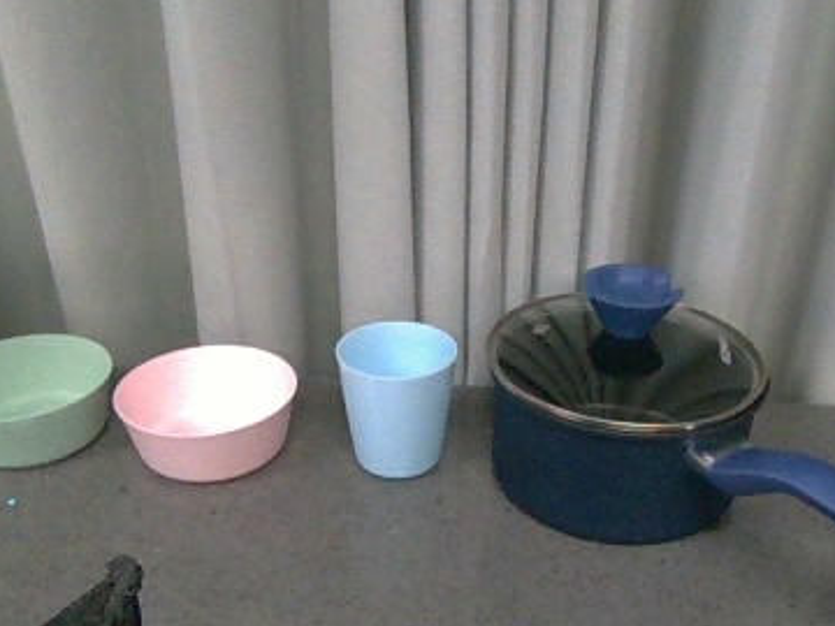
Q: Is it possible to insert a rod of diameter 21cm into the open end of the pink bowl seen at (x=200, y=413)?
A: no
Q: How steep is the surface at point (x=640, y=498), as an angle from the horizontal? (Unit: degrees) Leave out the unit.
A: 84
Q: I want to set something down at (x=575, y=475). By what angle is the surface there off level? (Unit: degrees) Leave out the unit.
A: 84
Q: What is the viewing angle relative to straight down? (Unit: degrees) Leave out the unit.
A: 65
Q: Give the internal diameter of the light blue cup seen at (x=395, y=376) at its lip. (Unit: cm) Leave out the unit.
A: 8
